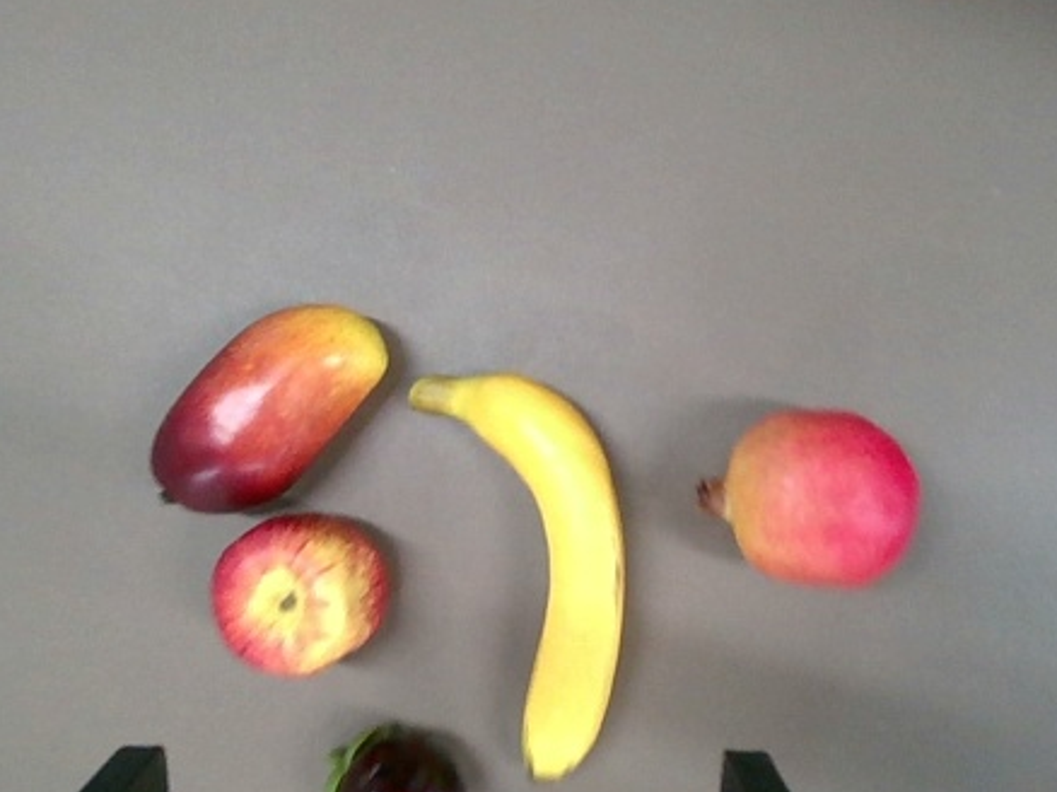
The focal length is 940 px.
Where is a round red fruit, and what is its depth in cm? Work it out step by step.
Location: (821, 493)
Opposite edges: (745, 432), (894, 566)
Size in pixels = √((894 − 745)² + (566 − 432)²) = 200 px
Real size ≈ 7.8 cm
Depth = focal length × real size ÷ size in pixels = 940 × 7.8 ÷ 200 = 36.7 cm
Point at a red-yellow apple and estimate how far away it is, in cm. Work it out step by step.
Location: (305, 590)
Opposite edges: (220, 632), (380, 552)
Size in pixels = √((380 − 220)² + (632 − 552)²) = 179 px
Real size ≈ 7.6 cm
Depth = focal length × real size ÷ size in pixels = 940 × 7.6 ÷ 179 = 39.9 cm
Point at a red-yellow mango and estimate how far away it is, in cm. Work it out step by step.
Location: (271, 406)
Opposite edges: (174, 501), (360, 315)
Size in pixels = √((360 − 174)² + (501 − 315)²) = 263 px
Real size ≈ 11.7 cm
Depth = focal length × real size ÷ size in pixels = 940 × 11.7 ÷ 263 = 41.8 cm
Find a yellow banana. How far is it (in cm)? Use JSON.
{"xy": [561, 556], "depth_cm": 40.4}
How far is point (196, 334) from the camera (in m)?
0.461
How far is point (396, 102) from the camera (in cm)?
44.7
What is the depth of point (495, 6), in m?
0.440
